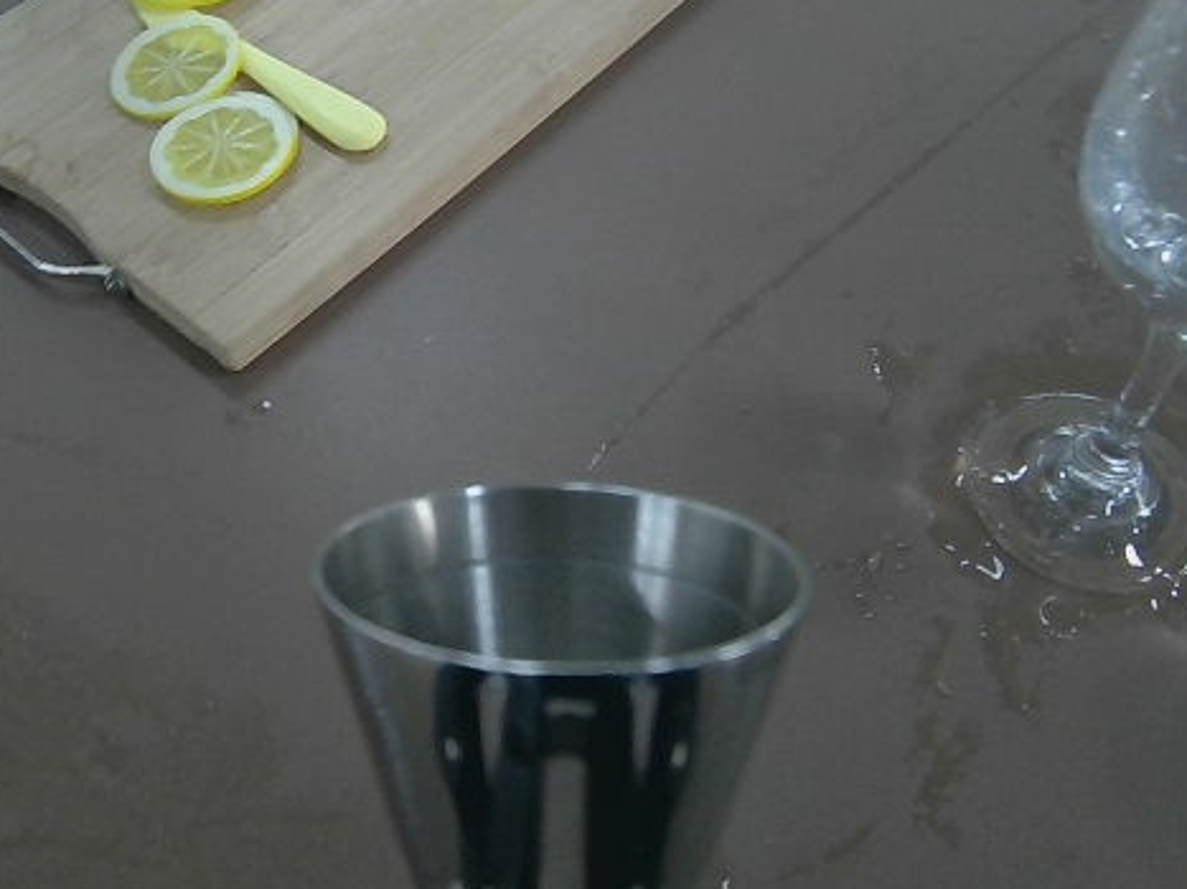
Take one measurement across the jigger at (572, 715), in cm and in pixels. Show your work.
Physical size ≈ 5.5 cm
Opposite edges: (362, 715), (761, 715)
Apparent size = 761 − 362 = 399 px
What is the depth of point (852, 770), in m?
0.323
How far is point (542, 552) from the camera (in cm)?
18.8
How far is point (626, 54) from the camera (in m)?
0.510
